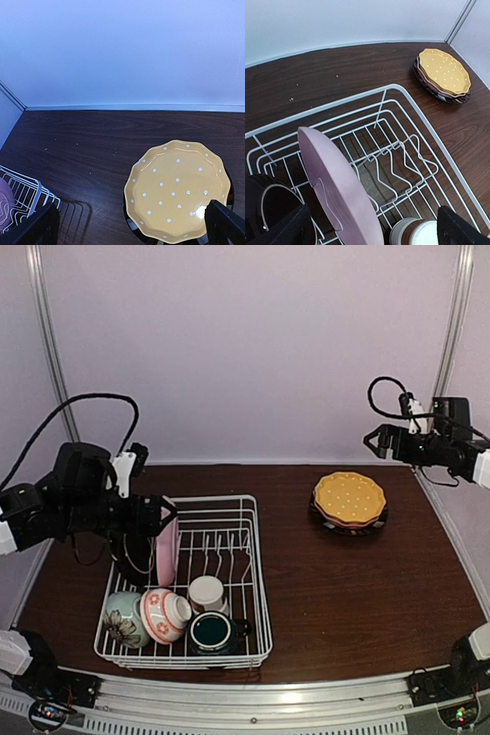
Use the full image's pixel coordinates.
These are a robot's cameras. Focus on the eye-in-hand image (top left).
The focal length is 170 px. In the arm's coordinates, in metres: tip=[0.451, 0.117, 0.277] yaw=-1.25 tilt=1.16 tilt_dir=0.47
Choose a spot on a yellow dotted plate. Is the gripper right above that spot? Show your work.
Yellow dotted plate: at (178, 190)
Going straight down, the gripper lands at: (175, 233)
Offset right in the image ~ 0.014 m
Offset up in the image ~ 0.081 m
Image right, in the arm's axes = (cos(yaw), sin(yaw)) = (cos(-1.25), sin(-1.25)) = (0.315, -0.949)
Image up, in the arm's axes = (-sin(yaw), cos(yaw)) = (0.949, 0.315)
Move = offset right * image right + offset up * image up = 0.014 * (0.315, -0.949) + 0.081 * (0.949, 0.315) = (0.081, 0.012) m
Goal = tip + move = (0.451, 0.117) + (0.081, 0.012) = (0.532, 0.129) m
Distance to move = sqrt(0.081**2 + 0.012**2) = 0.082 m
Lined up (within 0.02 m)? 0.082 >= 0.02, so no
